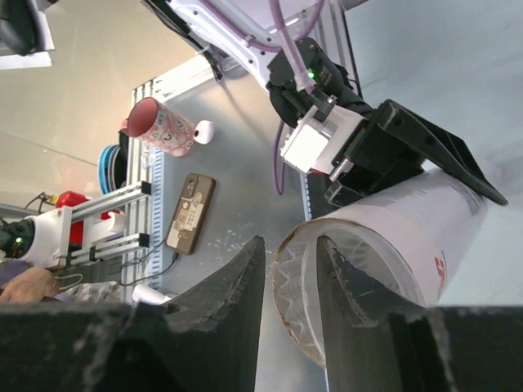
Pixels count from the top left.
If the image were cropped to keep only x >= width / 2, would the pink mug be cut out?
Yes

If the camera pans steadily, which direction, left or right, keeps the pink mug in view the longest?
Left

